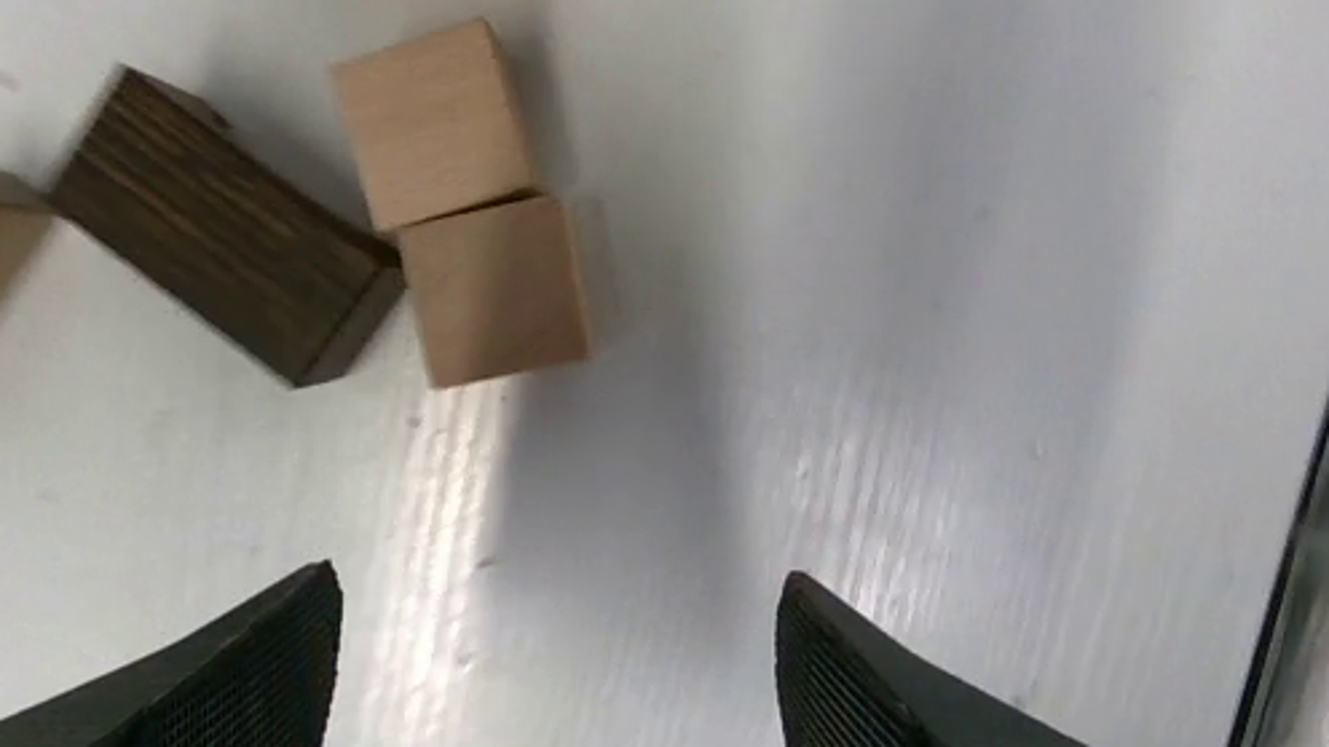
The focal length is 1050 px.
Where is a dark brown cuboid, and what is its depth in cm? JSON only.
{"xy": [159, 186], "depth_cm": 19.0}
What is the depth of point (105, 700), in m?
0.097
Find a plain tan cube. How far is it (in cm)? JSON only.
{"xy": [494, 274], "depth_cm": 18.9}
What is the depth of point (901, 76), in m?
0.205
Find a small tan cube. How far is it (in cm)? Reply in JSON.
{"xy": [427, 105], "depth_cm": 18.4}
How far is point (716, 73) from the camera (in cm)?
20.8
